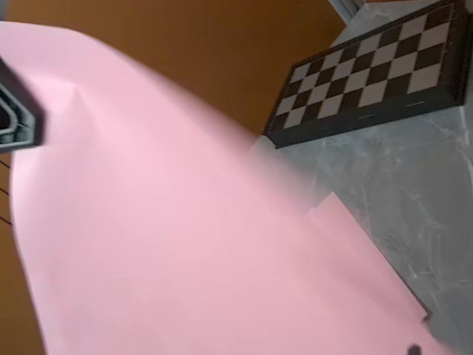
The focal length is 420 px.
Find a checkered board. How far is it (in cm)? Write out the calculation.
Pixel: (373, 76)
Edges: (264, 132), (471, 43)
Apparent size = √((471 − 264)² + (132 − 43)²) = 225 px
Physical size ≈ 32.2 cm
Depth = focal length × physical size ÷ apparent size = 420 × 32.2 ÷ 225 = 60.1 cm
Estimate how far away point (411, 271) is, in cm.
40.8
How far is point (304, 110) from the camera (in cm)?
65.8
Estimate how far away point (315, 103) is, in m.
0.641
